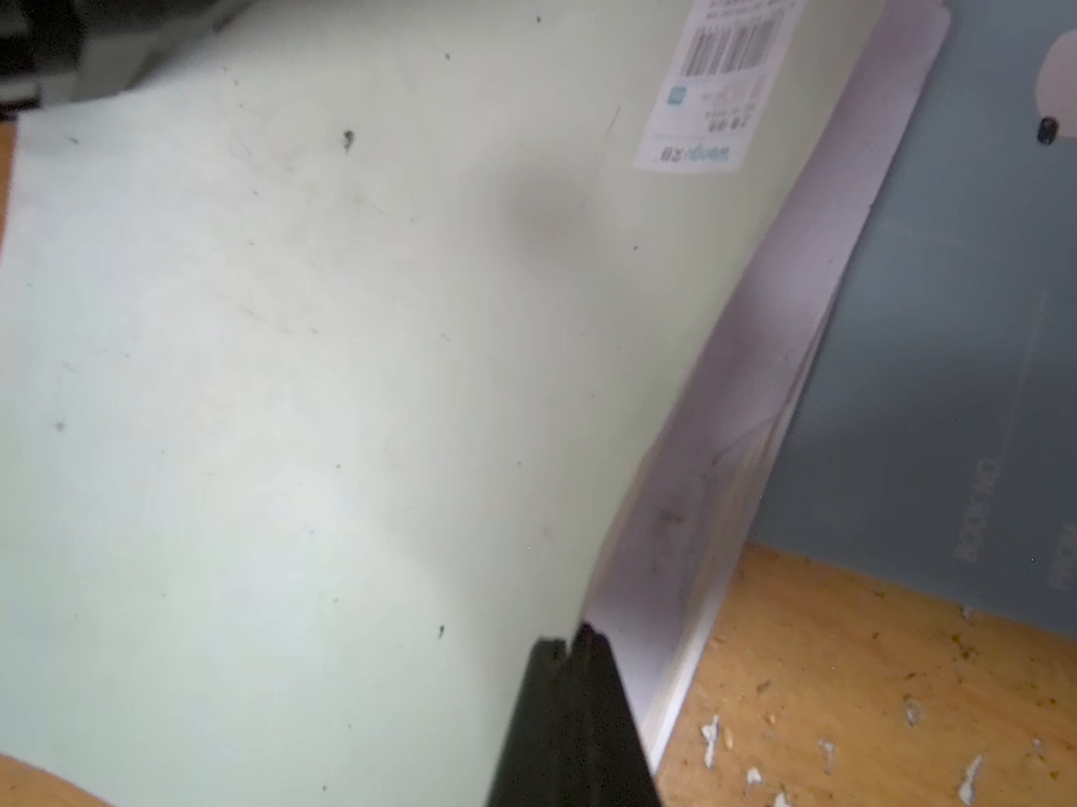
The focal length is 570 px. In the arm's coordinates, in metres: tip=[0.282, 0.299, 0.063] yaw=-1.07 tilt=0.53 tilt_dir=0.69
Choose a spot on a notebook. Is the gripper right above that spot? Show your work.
Notebook: pixel (1072, 445)
Spot straight below the gripper: (572, 569)
Gap right in the image ~ 0.116 m
Gap up in the image ~ 0.031 m
Image right, in the arm's axes = (cos(yaw), sin(yaw)) = (cos(-1.07), sin(-1.07)) = (0.480, -0.877)
Image up, in the arm's axes = (-sin(yaw), cos(yaw)) = (0.877, 0.480)
Move = gap right * image right + gap up * image up = 0.116 * (0.480, -0.877) + 0.031 * (0.877, 0.480) = (0.083, -0.087) m
Goal = tip + move = (0.282, 0.299) + (0.083, -0.087) = (0.365, 0.212) m
Length of the move = sqrt(0.083**2 + (-0.087)**2) = 0.120 m
Lined up (within 0.02 m)? 0.120 >= 0.02, so no
